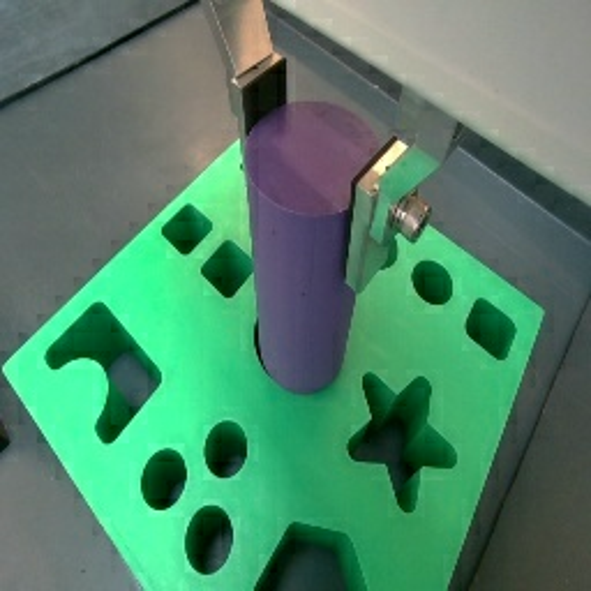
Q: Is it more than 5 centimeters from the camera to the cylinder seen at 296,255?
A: Yes
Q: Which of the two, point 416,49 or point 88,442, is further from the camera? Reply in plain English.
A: Looking at point 416,49 and point 88,442, the one further back is point 88,442.
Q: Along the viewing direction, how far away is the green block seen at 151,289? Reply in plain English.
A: The green block seen at 151,289 appears at a camera distance of 21.6 centimeters.
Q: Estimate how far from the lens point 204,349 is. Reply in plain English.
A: Point 204,349 has a depth from the camera of 20.1 centimeters.
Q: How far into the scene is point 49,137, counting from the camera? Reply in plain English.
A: Point 49,137 is at a depth of 34.5 centimeters.
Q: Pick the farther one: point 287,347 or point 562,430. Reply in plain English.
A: Between point 287,347 and point 562,430, the greater distance from the camera belongs to point 562,430.
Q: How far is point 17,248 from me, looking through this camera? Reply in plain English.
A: Point 17,248 lies at roughly 28.7 centimeters from the camera.
